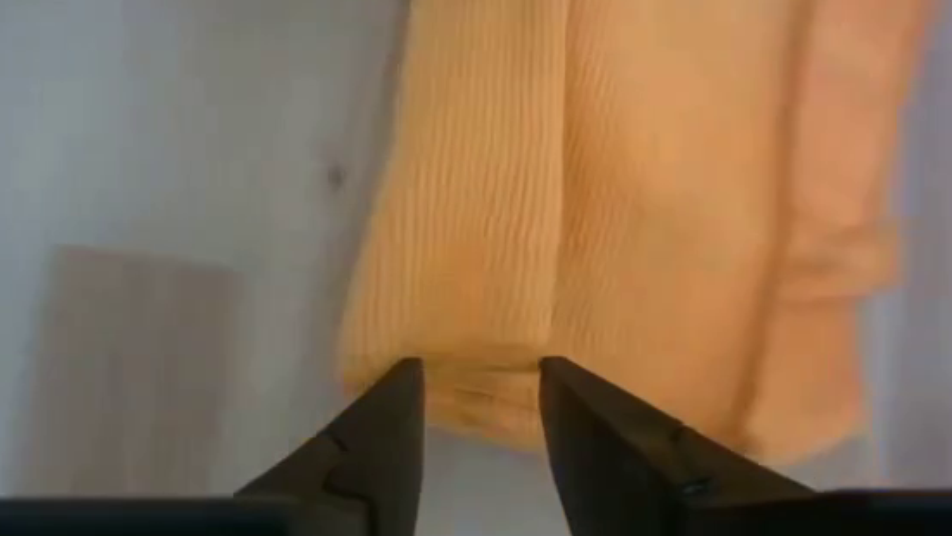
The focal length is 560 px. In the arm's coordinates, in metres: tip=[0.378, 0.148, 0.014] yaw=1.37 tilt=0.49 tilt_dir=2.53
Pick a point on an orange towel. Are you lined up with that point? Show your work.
Orange towel: at (628, 208)
Spot straight below the gripper: (475, 375)
Error right in the picture: about 0.042 m
Error up in the picture: about 0.038 m
Picture right, in the arm's axes = (cos(yaw), sin(yaw)) = (cos(1.37), sin(1.37)) = (0.199, 0.980)
Picture up, in the arm's axes = (-sin(yaw), cos(yaw)) = (-0.980, 0.199)
Move = error right * picture right + error up * picture up = 0.042 * (0.199, 0.980) + 0.038 * (-0.980, 0.199) = (-0.029, 0.049) m
New position = tip + move = (0.378, 0.148) + (-0.029, 0.049) = (0.349, 0.197) m
Length of the move = sqrt((-0.029)^2 + 0.049^2) = 0.057 m
Lined up (within 0.02 m)? 0.057 >= 0.02, so no
